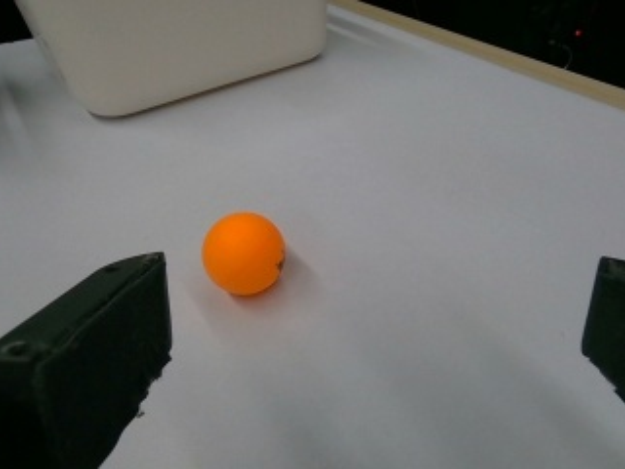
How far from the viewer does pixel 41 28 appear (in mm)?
305

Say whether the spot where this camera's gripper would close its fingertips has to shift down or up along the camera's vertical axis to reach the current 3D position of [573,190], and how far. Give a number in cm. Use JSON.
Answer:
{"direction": "up", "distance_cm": 3.4}

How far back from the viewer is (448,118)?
33.4 cm

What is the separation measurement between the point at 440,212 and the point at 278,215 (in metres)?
0.097

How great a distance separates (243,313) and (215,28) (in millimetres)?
259

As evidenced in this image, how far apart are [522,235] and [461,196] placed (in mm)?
45

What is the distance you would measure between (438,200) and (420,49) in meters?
0.256

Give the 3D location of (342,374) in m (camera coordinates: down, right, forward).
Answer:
(0.059, 0.013, 0.179)

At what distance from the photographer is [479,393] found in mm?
168

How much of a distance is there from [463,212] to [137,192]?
0.208m

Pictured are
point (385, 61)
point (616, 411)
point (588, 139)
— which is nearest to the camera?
point (616, 411)

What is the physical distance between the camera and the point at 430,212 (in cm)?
25.0

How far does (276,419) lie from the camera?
16.8cm

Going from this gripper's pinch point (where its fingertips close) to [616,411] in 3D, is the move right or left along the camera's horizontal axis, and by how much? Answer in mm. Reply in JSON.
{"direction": "right", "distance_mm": 103}

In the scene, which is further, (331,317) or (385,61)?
(385,61)

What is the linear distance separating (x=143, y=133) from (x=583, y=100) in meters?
0.360

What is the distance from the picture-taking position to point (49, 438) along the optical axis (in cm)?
5.1

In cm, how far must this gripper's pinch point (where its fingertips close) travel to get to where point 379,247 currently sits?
12.3

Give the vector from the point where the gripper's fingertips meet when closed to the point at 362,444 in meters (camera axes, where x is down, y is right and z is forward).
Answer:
(0.072, 0.004, 0.046)

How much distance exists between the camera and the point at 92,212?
0.272m

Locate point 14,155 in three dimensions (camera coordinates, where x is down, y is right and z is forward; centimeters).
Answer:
(-5.9, -22.3, 32.8)

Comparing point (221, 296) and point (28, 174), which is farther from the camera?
point (28, 174)

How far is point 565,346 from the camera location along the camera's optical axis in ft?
0.587

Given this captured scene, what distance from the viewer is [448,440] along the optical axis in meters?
0.156

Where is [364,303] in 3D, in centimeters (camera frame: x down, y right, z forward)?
(3.4, 2.5, 20.5)

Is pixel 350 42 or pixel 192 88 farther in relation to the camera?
pixel 350 42

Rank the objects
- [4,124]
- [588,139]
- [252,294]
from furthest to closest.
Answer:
[4,124]
[588,139]
[252,294]
